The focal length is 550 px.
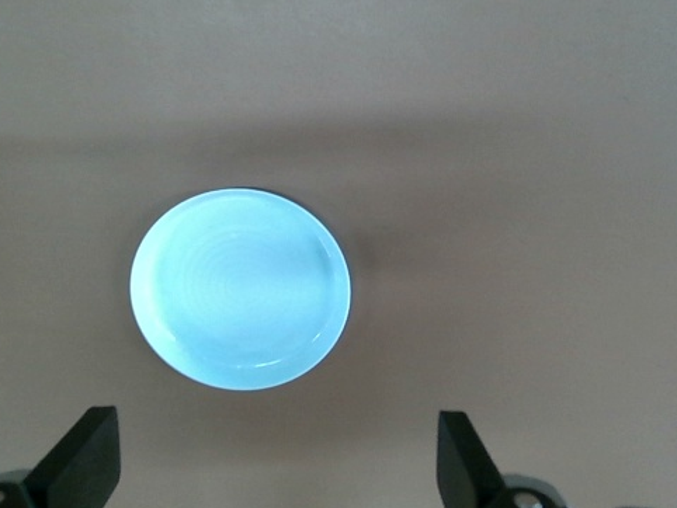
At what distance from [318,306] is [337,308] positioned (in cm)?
1.8

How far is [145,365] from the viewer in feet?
1.635

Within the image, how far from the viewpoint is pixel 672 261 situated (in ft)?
1.614

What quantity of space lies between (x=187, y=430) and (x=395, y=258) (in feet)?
0.852

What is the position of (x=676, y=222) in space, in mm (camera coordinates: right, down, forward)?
(294, -28, 479)

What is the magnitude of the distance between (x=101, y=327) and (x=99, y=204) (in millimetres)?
115

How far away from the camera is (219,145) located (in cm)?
43.3

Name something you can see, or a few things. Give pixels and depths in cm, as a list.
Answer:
- pale blue plate (242, 288): 47.6 cm

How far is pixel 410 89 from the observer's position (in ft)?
1.399

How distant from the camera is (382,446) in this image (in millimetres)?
543

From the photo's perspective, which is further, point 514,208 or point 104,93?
point 514,208

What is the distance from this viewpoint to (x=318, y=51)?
1.353 ft

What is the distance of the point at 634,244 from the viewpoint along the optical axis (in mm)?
484

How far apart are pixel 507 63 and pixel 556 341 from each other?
25.7cm

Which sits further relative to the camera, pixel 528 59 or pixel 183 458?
pixel 183 458

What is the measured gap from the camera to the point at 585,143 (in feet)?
1.476

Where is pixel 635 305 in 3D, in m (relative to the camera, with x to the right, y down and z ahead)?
(0.271, 0.046, 0.505)

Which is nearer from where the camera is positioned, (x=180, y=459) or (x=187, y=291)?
(x=187, y=291)
